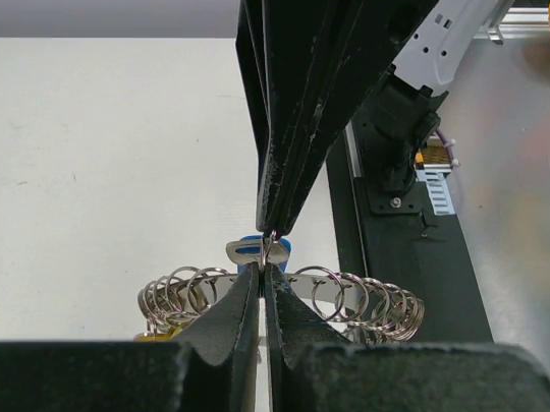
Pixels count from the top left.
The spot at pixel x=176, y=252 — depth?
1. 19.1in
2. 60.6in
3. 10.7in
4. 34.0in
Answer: 1. 19.1in
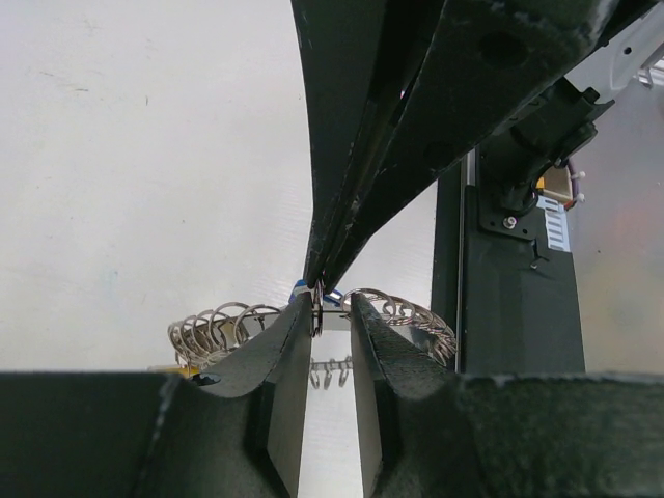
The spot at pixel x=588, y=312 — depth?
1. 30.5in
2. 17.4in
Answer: 2. 17.4in
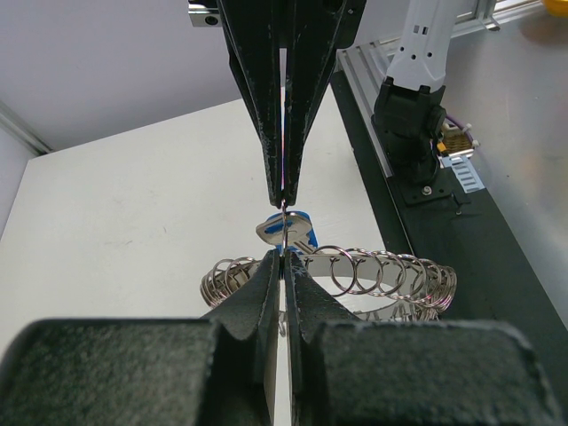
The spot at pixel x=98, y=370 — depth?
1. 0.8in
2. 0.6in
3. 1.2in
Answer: 3. 1.2in
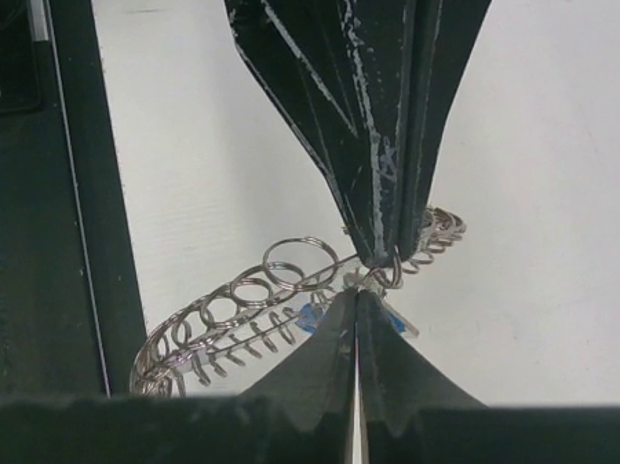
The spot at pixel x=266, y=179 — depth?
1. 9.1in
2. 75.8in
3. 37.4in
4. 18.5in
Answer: 4. 18.5in
